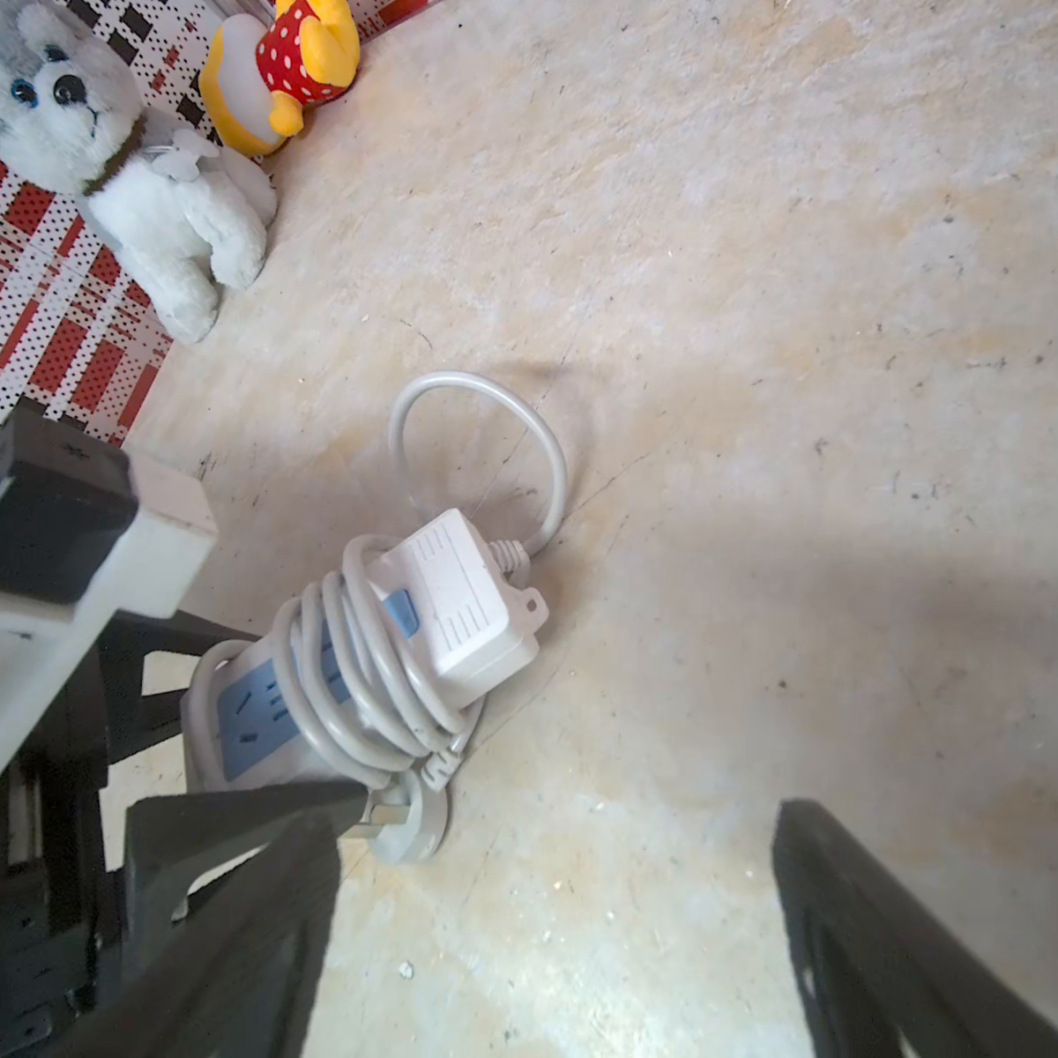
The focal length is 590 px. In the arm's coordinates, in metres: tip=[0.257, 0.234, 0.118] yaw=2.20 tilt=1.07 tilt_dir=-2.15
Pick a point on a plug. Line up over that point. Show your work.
Plug: at (408, 825)
Where the gripper would land: (749, 865)
Gap right in the picture: about -0.123 m
Gap up in the picture: about 0.011 m
Picture right, in the arm's axes = (cos(yaw), sin(yaw)) = (cos(2.20), sin(2.20)) = (-0.589, 0.808)
Picture up, in the arm's axes = (-sin(yaw), cos(yaw)) = (-0.808, -0.589)
Move = gap right * picture right + gap up * picture up = -0.123 * (-0.589, 0.808) + 0.011 * (-0.808, -0.589) = (0.064, -0.106) m
Goal = tip + move = (0.257, 0.234) + (0.064, -0.106) = (0.321, 0.128) m
Distance to move = sqrt(0.064^2 + (-0.106)^2) = 0.124 m
Lined up already (within 0.02 m)? 0.124 >= 0.02, so no
